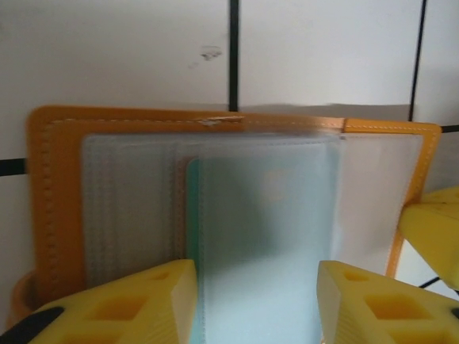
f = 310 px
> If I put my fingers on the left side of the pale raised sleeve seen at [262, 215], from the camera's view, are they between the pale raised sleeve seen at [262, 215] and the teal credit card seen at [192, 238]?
yes
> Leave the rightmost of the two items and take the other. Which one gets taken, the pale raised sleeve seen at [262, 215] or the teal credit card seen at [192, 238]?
the teal credit card
